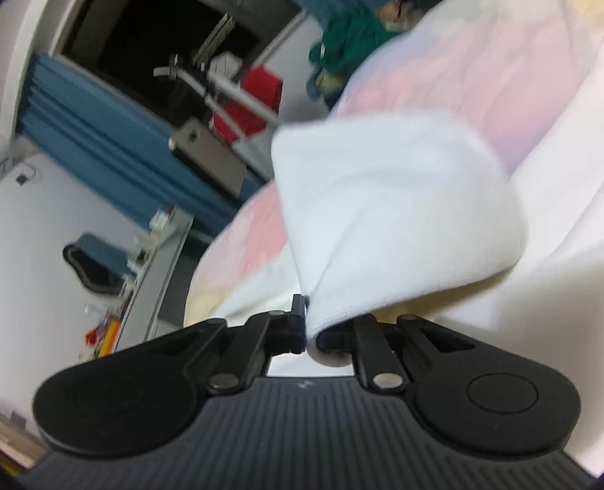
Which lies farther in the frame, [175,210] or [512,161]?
[175,210]

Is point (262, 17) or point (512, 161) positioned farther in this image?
point (262, 17)

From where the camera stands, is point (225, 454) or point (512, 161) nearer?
point (225, 454)

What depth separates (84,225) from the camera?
68.38 inches

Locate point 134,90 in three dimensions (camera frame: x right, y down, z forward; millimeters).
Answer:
(-1450, -1258, 1755)

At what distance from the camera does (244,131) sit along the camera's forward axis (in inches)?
51.14

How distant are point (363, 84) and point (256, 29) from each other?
1562 millimetres

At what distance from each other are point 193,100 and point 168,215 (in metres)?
0.965

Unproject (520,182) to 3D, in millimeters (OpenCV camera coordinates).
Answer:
(149, -42, 153)

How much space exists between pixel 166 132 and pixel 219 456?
2214 millimetres

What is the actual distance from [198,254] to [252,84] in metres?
1.518

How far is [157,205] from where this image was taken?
2024 millimetres

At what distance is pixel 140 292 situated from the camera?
4.545 feet

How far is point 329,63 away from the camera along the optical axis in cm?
108.2

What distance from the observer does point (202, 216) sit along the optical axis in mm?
2106

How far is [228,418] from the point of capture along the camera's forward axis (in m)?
0.047

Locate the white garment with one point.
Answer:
(396, 211)

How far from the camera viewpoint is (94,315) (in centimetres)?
148.7
